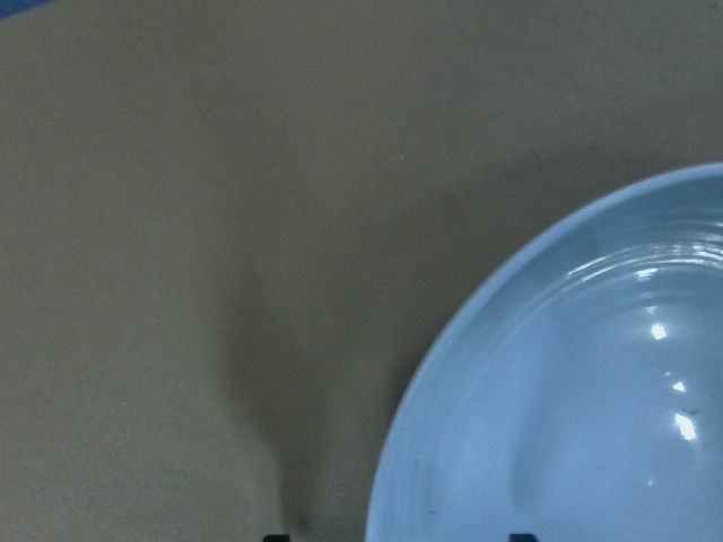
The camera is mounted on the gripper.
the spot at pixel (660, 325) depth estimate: 160 mm
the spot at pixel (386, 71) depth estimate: 143 mm
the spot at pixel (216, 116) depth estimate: 137 mm
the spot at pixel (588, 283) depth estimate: 154 mm
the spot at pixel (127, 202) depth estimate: 137 mm
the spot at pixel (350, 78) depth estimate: 141 mm
